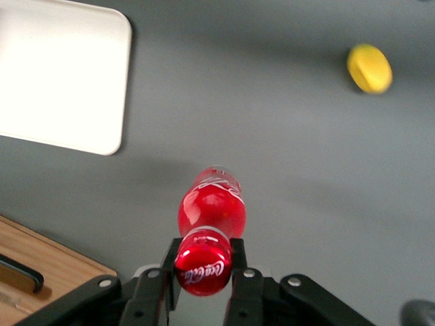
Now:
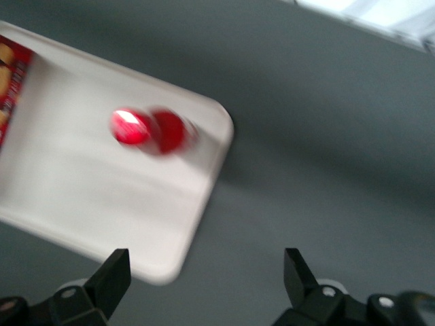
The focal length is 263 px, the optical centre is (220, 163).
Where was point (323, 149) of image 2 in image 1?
[213, 41]
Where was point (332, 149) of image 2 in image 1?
[221, 40]
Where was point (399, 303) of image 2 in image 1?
on the gripper
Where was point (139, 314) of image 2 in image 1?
[106, 191]
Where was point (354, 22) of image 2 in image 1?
out of view
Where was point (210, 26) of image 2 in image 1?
out of view
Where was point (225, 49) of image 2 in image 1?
out of view
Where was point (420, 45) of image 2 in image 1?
out of view
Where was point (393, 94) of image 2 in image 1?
out of view
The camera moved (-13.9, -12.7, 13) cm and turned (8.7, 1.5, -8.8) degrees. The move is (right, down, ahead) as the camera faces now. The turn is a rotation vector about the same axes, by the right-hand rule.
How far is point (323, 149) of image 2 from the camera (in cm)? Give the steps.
Match in image 1: (213, 41)
Lens distortion: small
With the camera's turn undone = (213, 41) rotated by (-8.7, -1.5, 8.8) degrees = (221, 86)
Parallax in x = 221 - 323 = -102 px
Pixels from centre = 221 - 220 = 1 px
Depth = (focal length * move right - pixels from centre * move ahead) / parallax = (263 * (-13.9) - 1 * 13) / (-102) = (-3655.7 - 13) / (-102) = -3668.7 / (-102) = 36.0 cm
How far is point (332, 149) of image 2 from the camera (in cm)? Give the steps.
Match in image 1: (221, 40)
Lens distortion: small
With the camera's turn undone = (221, 40) rotated by (-8.7, -1.5, 8.8) degrees = (229, 87)
Parallax in x = 229 - 332 = -103 px
Pixels from centre = 229 - 220 = 9 px
Depth = (focal length * move right - pixels from centre * move ahead) / parallax = (263 * (-13.9) - 9 * 13) / (-103) = (-3655.7 - 117) / (-103) = -3772.7 / (-103) = 36.6 cm
